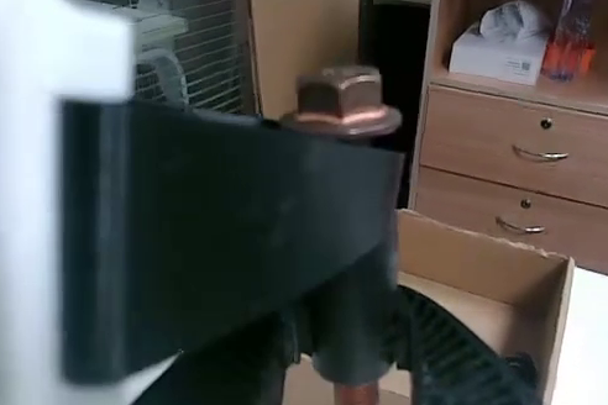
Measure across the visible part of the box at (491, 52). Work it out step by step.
Actual size: about 18.8 cm
Endpoints: (453, 47), (542, 60)
Apparent size = sqrt((542 - 453)^2 + (60 - 47)^2) = 90 px
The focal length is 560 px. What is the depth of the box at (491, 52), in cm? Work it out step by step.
Depth = focal length * actual size / apparent size = 560 * 18.8 / 90 = 117.0 cm
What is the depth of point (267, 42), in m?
1.203
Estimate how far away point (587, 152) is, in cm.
111.4
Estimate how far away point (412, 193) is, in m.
1.326
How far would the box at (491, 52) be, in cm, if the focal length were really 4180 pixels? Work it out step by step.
Depth = focal length * actual size / apparent size = 4180 * 18.8 / 90 = 873.2 cm
